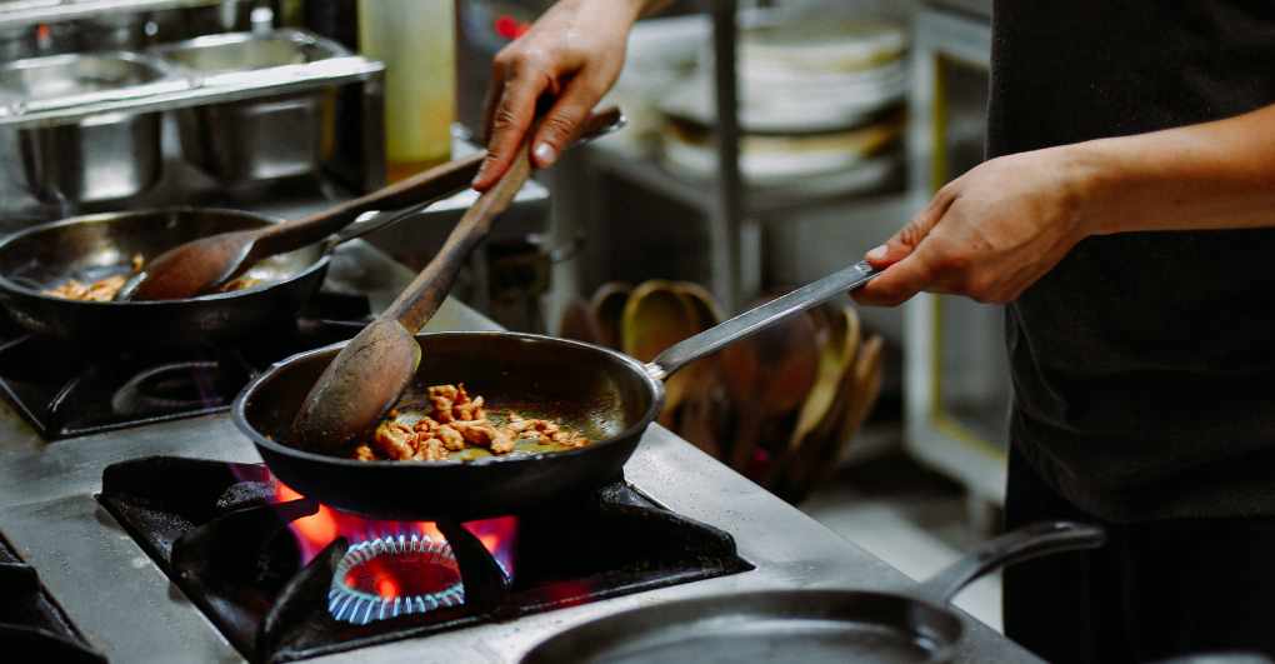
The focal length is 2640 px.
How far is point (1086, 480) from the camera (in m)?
1.995
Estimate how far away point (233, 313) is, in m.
1.899
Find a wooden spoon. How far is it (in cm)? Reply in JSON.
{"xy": [300, 234], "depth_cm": 200.8}
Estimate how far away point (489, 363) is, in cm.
182.4
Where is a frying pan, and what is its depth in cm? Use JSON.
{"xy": [504, 385], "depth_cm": 182.1}
